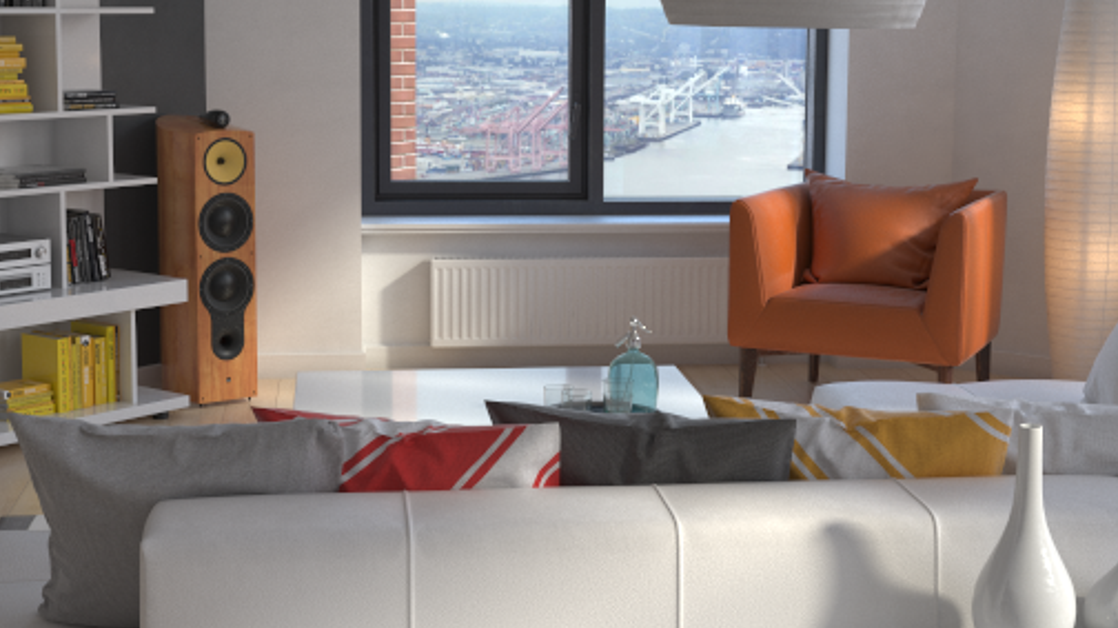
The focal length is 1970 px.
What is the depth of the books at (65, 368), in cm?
682.0
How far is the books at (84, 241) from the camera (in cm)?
690.5
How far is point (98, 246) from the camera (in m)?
6.892
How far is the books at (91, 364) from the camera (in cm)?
693.1
